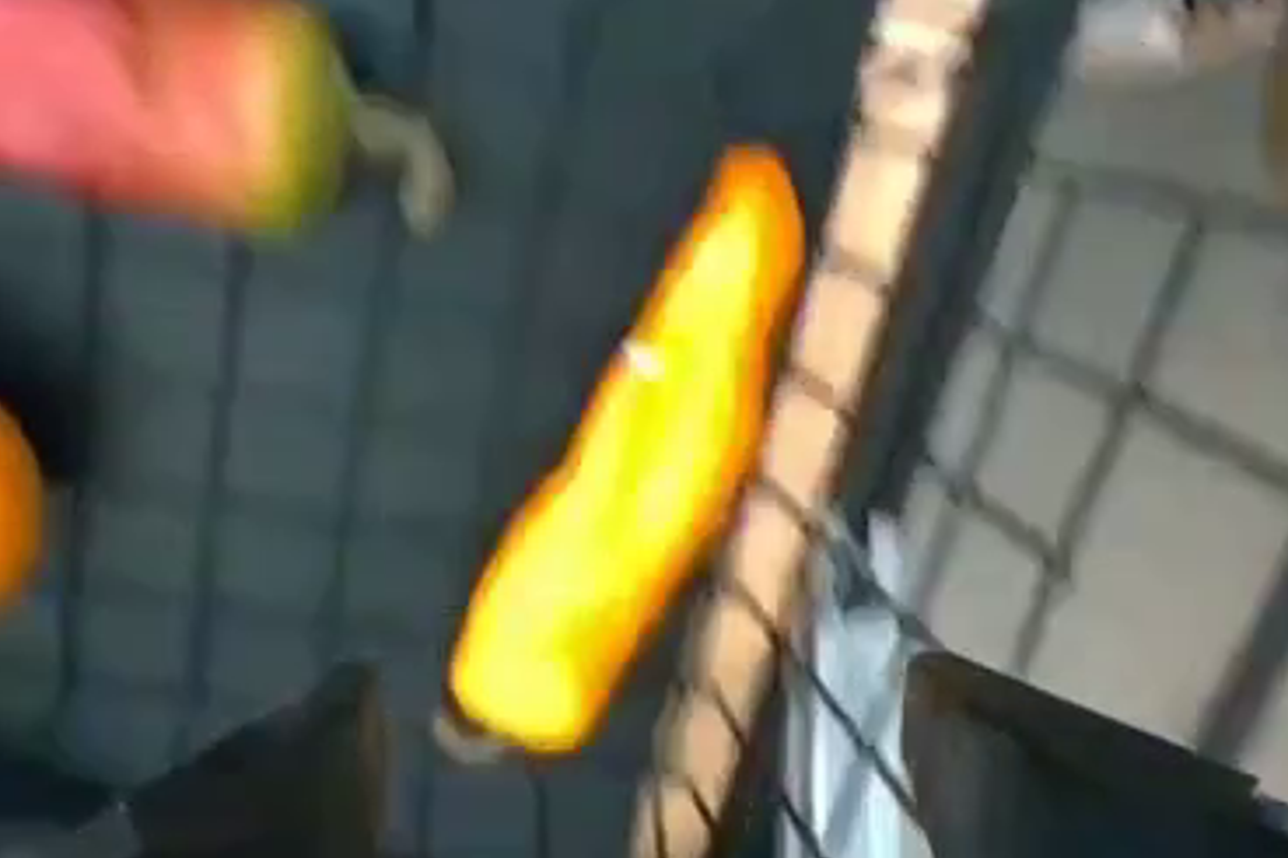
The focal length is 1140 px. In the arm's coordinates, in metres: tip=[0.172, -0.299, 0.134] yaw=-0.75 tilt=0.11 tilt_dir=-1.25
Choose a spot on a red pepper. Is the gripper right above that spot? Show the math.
Red pepper: at (1, 47)
Going straight down, the gripper lands at: (519, 349)
Offset right in the image ≈ -0.086 m
Offset up in the image ≈ 0.060 m
Image right, in the arm's axes = (cos(yaw), sin(yaw)) = (cos(-0.75), sin(-0.75)) = (0.732, -0.682)
Image up, in the arm's axes = (-sin(yaw), cos(yaw)) = (0.682, 0.732)
Move = offset right × image right + offset up × image up = -0.086 × (0.732, -0.682) + 0.060 × (0.682, 0.732) = (-0.022, 0.103) m
Target = tip + move = (0.172, -0.299) + (-0.022, 0.103) = (0.150, -0.196) m
Length of the move = √((-0.022)² + 0.103²) = 0.105 m
Lined up (within 0.02 m)? 0.105 ≥ 0.02, so no
